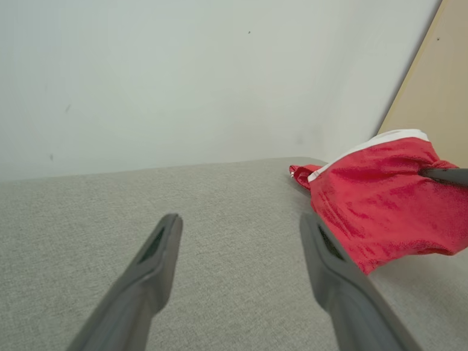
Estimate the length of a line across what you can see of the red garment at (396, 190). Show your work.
Real size ≈ 12.3 cm
Opposite edges: (383, 141), (413, 254)
Size in pixels = √((413 − 383)² + (254 − 141)²) = 117 px
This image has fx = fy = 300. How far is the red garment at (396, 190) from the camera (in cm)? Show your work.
Distance from the camera = focal length × real size / size in pixels = 300 × 12.3 / 117 = 31.5 cm
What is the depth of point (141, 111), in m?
0.571
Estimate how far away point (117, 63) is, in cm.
50.2
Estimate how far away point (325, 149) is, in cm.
103.1
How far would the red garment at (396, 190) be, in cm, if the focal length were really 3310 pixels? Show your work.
Distance from the camera = focal length × real size / size in pixels = 3310 × 12.3 / 117 = 348.0 cm
